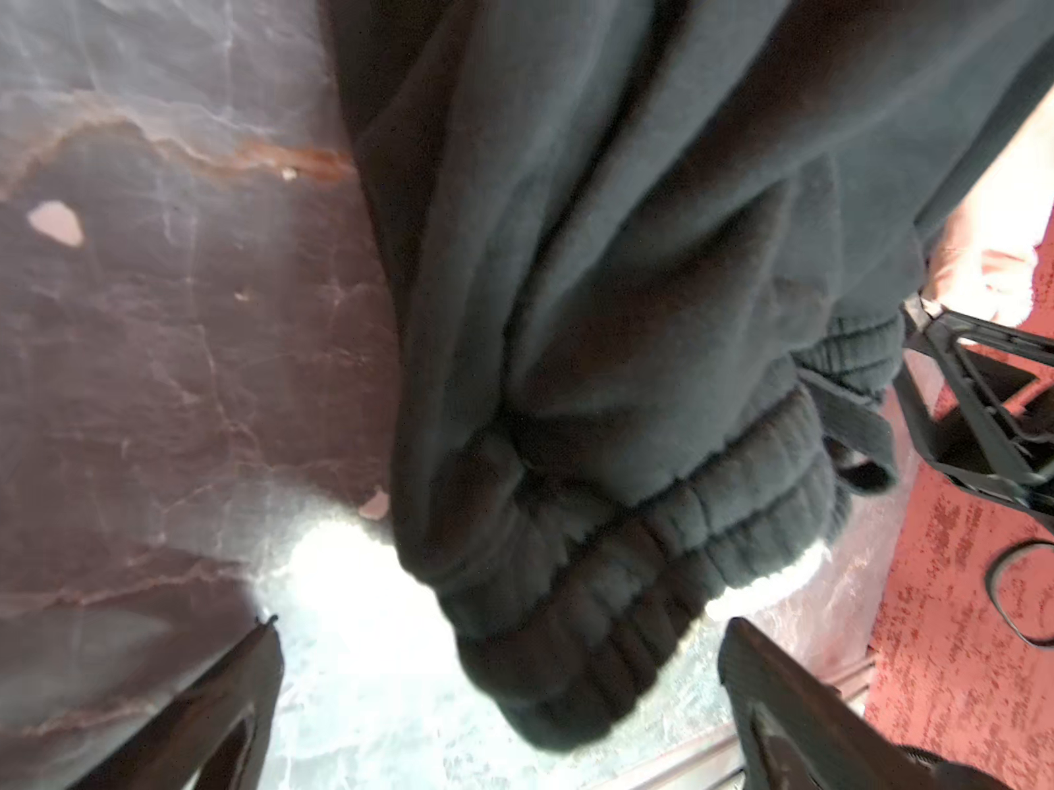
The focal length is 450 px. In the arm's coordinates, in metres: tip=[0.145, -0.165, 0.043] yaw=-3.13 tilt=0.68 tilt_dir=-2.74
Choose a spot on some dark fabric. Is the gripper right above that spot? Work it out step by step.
Dark fabric: at (653, 113)
Spot straight below the gripper: (466, 616)
Offset right in the picture: about 0.031 m
Offset up in the picture: about 0.100 m
Picture right, in the arm's axes = (cos(yaw), sin(yaw)) = (cos(-3.13), sin(-3.13)) = (-1.000, -0.012)
Picture up, in the arm's axes = (-sin(yaw), cos(yaw)) = (0.012, -1.000)
Move = offset right * picture right + offset up * picture up = 0.031 * (-1.000, -0.012) + 0.100 * (0.012, -1.000) = (-0.030, -0.100) m
Target = tip + move = (0.145, -0.165) + (-0.030, -0.100) = (0.115, -0.265) m
Length of the move = sqrt((-0.030)^2 + (-0.100)^2) = 0.104 m
Lined up (within 0.02 m)? 0.104 >= 0.02, so no
